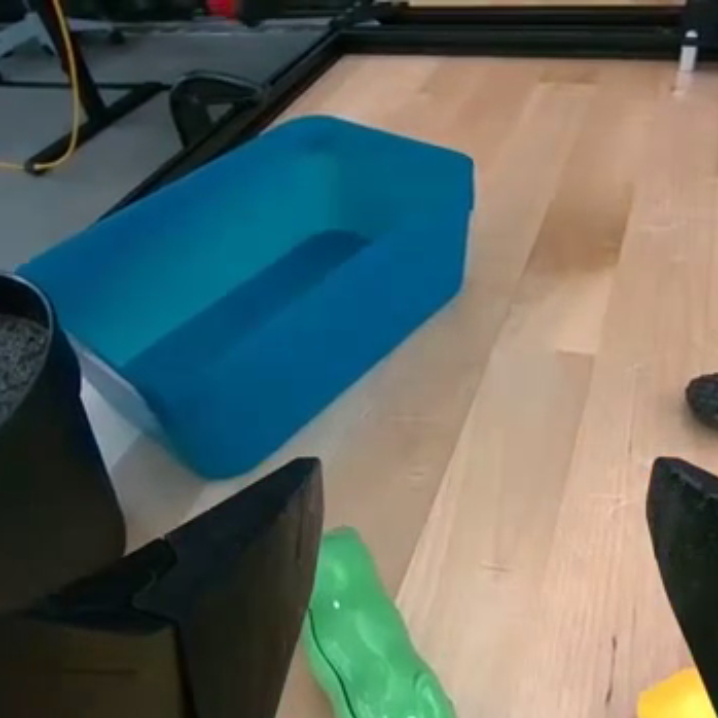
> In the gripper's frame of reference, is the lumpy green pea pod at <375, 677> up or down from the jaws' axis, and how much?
Down 9 cm
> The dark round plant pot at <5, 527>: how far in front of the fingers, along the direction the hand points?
6 cm
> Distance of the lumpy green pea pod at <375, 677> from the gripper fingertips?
10 cm
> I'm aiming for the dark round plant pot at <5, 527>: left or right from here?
Left
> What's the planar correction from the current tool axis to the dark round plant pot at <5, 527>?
Left 13 cm; down 5 cm
